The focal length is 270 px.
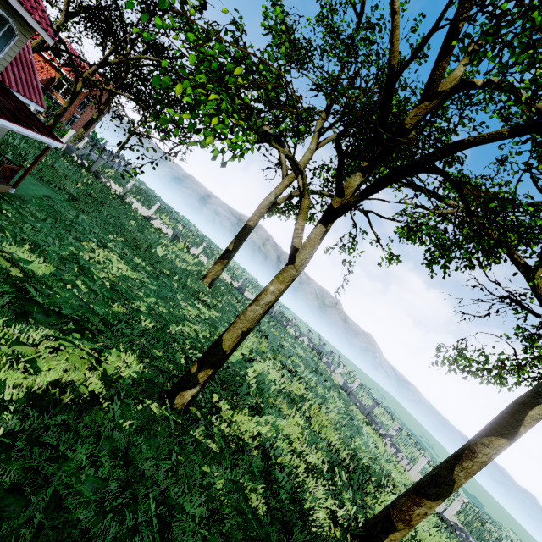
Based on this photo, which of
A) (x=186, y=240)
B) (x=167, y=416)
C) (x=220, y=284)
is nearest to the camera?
(x=167, y=416)

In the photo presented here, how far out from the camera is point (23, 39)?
11062 millimetres

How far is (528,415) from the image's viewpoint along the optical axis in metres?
8.45

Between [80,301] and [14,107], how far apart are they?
26.2ft

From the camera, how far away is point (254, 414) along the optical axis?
39.1 feet

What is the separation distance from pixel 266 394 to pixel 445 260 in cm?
1070

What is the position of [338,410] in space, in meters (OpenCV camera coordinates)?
(5.38, 11.14, 21.67)

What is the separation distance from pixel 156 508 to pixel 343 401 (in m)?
22.4

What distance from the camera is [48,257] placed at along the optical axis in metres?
10.2

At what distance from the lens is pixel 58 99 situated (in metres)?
35.4

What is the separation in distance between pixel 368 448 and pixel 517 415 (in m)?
13.2

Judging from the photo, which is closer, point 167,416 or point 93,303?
point 167,416

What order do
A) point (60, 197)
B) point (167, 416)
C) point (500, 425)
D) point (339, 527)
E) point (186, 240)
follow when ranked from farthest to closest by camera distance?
point (186, 240) > point (60, 197) > point (339, 527) > point (500, 425) > point (167, 416)

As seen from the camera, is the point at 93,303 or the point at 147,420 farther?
the point at 93,303

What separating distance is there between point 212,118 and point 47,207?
43.6ft

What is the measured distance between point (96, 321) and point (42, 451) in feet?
15.2

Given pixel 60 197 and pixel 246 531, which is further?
pixel 60 197

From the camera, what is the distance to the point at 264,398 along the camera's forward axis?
43.3 feet

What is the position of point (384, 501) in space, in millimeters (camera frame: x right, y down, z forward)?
(5860, 11962, 14047)

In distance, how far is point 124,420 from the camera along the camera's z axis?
269 inches

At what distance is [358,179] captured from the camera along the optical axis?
9.51 metres

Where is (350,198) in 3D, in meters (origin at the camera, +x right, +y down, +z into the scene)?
(2.55, -2.34, 8.74)

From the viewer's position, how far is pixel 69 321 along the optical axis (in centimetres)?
827
